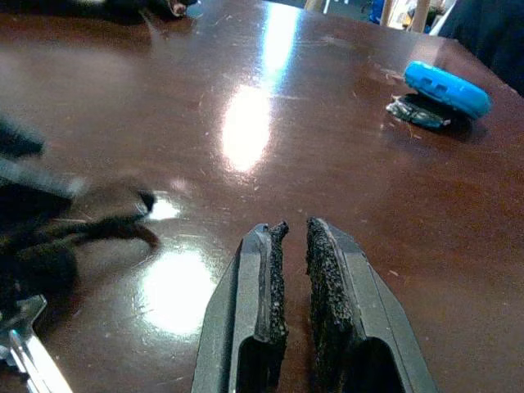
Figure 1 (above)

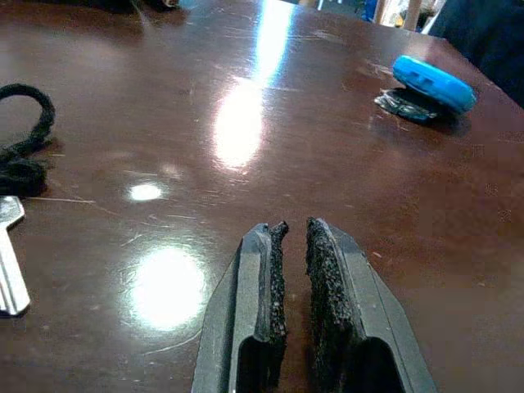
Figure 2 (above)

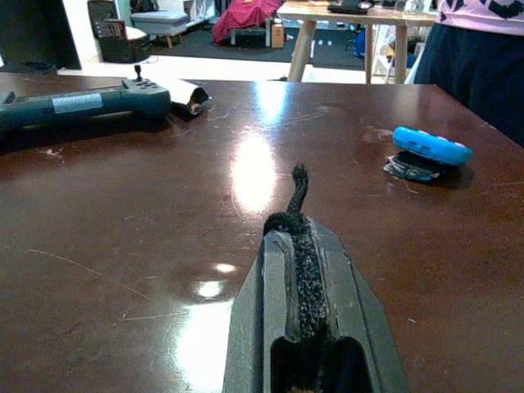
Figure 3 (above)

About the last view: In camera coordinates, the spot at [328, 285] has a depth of 0.08 meters.
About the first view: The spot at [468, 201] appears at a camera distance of 0.20 meters.
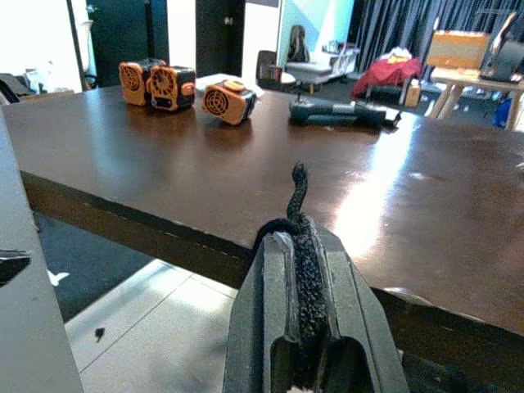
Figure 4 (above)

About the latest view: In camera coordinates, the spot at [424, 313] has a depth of 0.23 meters.
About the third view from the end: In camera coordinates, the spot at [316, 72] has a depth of 0.33 meters.
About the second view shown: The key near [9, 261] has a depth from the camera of 0.11 meters.
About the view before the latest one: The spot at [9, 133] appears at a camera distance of 0.37 meters.
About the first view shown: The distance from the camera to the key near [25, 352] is 0.10 meters.
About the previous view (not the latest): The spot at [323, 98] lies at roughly 0.54 meters from the camera.
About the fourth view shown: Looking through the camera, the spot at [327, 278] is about 0.08 meters away.
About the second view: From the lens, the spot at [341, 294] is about 0.08 meters away.
